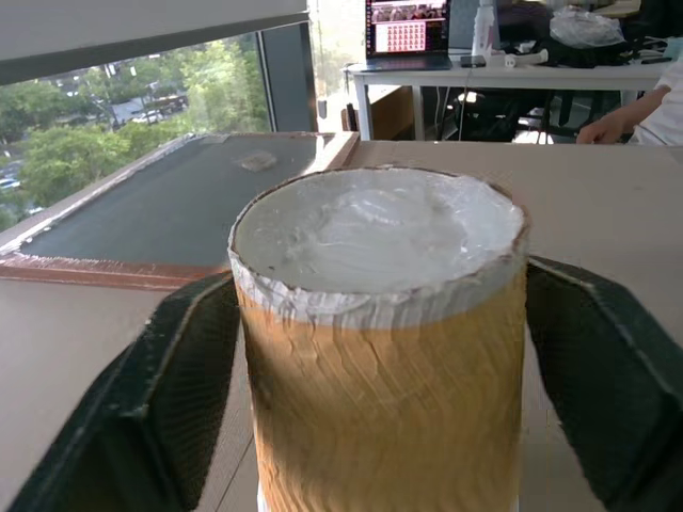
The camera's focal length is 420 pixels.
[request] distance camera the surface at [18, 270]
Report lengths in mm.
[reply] 396 millimeters
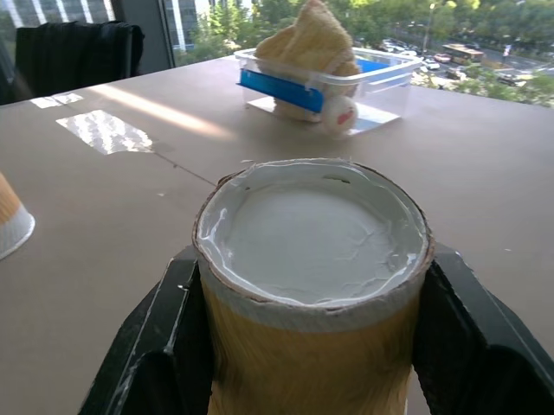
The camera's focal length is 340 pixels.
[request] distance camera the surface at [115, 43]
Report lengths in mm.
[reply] 870 millimeters
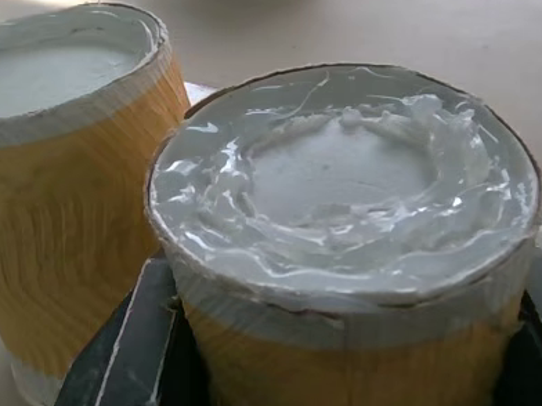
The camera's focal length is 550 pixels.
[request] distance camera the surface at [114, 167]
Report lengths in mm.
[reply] 110 millimeters
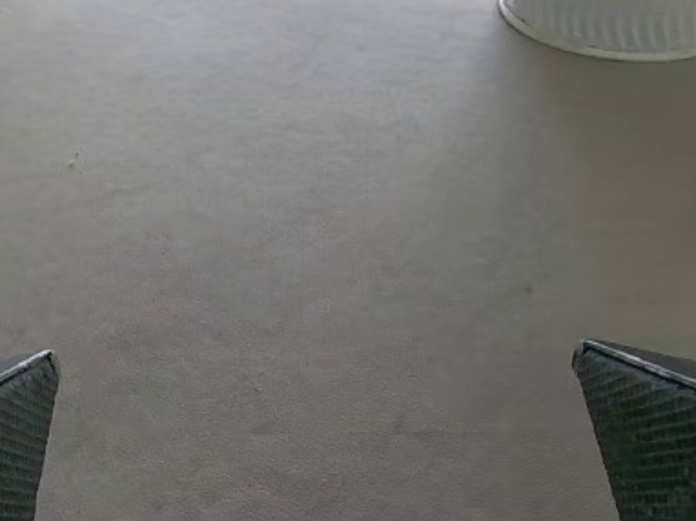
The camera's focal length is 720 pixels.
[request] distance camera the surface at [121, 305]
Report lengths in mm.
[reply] 170 millimeters
